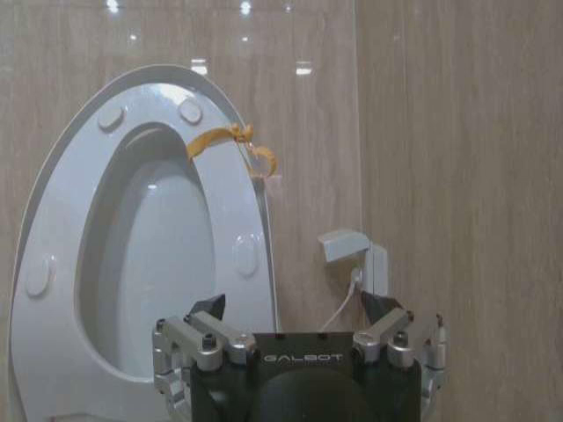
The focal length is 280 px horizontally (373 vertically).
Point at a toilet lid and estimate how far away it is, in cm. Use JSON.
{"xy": [137, 232], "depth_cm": 48.7}
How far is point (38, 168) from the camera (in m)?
0.678
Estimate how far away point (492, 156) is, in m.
0.349
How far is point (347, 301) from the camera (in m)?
0.734
